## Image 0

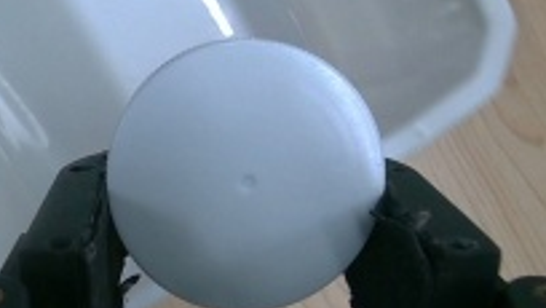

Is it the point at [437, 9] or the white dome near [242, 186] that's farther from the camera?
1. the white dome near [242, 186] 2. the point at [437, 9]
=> 2
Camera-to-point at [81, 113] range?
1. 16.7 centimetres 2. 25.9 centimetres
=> 2
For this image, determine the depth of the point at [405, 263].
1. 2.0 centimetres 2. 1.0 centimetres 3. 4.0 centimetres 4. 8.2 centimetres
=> 4
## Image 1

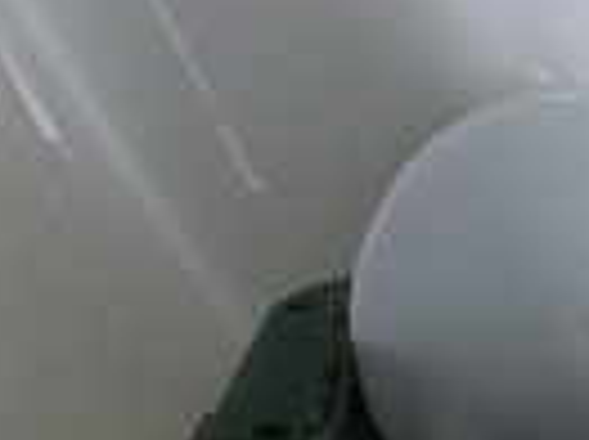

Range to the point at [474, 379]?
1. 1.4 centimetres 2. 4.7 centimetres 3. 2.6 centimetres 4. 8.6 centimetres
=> 4
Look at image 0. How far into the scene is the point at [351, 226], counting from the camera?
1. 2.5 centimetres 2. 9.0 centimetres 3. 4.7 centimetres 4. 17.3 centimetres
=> 2
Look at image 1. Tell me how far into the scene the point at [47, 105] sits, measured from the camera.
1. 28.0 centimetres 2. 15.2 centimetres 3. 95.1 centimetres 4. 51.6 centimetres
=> 2
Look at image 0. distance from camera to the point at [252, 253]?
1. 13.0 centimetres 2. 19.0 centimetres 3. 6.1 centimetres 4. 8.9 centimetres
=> 4
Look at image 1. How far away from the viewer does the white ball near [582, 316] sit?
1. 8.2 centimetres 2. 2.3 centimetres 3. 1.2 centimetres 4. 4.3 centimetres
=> 1
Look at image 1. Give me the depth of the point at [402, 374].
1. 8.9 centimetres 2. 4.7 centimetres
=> 1
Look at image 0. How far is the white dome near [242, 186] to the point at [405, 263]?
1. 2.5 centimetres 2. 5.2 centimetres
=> 1
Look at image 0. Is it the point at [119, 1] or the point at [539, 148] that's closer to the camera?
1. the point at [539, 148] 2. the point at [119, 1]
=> 2
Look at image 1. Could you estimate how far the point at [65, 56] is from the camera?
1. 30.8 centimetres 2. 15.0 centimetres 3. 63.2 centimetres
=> 2
